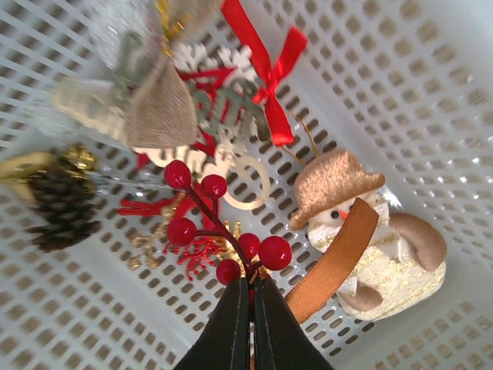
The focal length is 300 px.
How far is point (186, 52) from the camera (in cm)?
18.5
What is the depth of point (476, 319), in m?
0.19
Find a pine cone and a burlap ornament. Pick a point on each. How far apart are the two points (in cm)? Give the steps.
Pine cone: pixel (62, 196), depth ≈ 18.2 cm
Burlap ornament: pixel (162, 119), depth ≈ 17.6 cm
Offset in the image plane ≈ 7.7 cm
Depth offset = 18.2 - 17.6 = 0.6 cm
Distance = √(offset in the image plane² + depth offset²) = √(7.7² + 0.6²) = 7.7 cm
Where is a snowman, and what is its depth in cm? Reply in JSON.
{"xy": [399, 271], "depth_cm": 20.1}
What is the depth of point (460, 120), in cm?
12.6
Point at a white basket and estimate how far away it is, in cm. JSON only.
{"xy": [389, 85], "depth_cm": 14.3}
